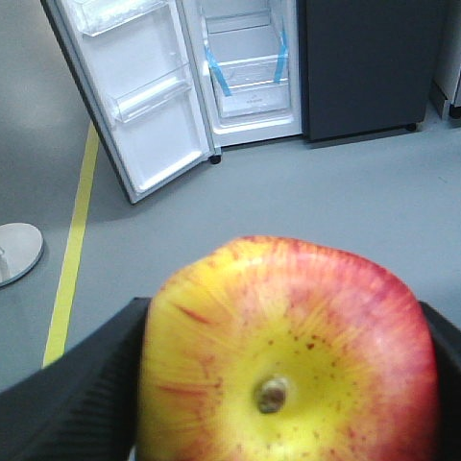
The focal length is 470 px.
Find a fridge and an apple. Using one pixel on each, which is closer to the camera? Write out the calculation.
Fridge: at (181, 81), depth ≈ 153.2 cm
Apple: at (288, 348), depth ≈ 9.4 cm
Comparison: 9.4 < 153.2
Closer: apple
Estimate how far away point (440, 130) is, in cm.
190.0
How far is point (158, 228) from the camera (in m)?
1.648
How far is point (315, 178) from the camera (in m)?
1.766
